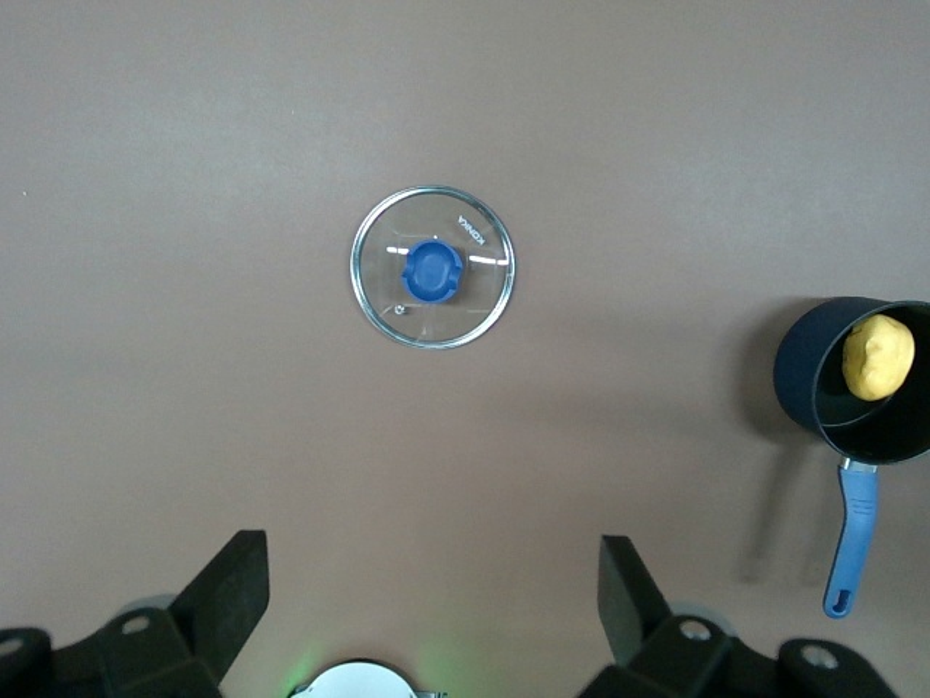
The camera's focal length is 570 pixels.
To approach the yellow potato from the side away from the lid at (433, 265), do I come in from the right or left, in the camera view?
Right
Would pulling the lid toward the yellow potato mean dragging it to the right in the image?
Yes
